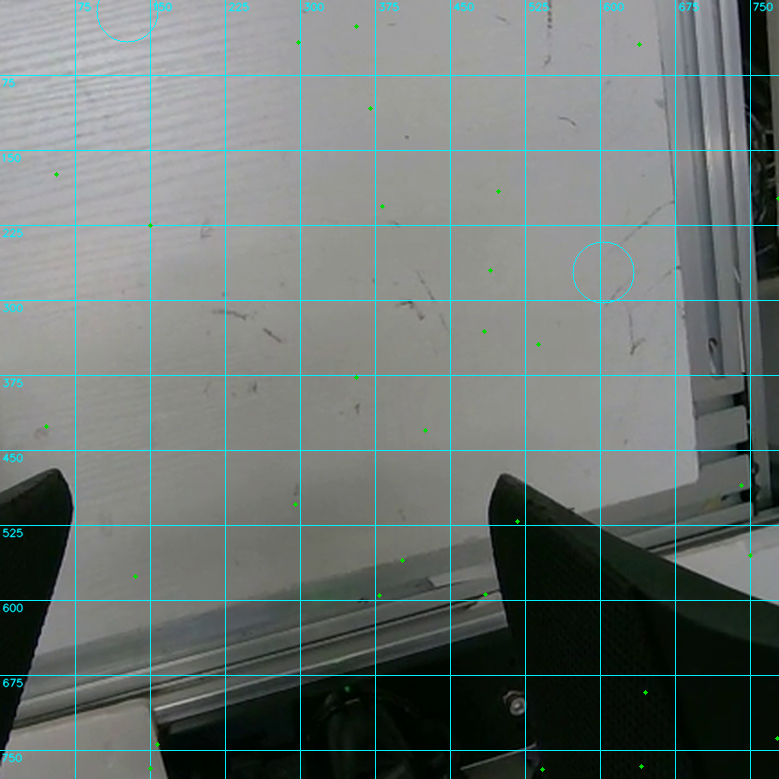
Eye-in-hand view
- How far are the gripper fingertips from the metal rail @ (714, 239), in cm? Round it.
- 35 cm
